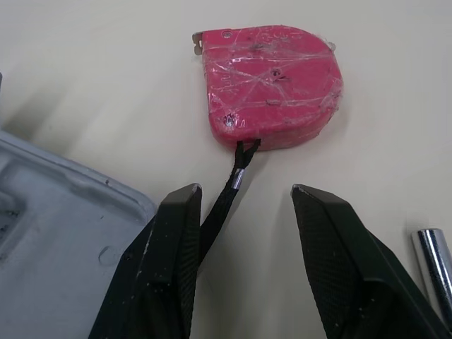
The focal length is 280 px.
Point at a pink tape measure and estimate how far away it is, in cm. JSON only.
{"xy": [272, 85], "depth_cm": 11.3}
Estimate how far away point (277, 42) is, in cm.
12.3
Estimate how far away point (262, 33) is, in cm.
12.6
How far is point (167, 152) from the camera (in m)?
0.117
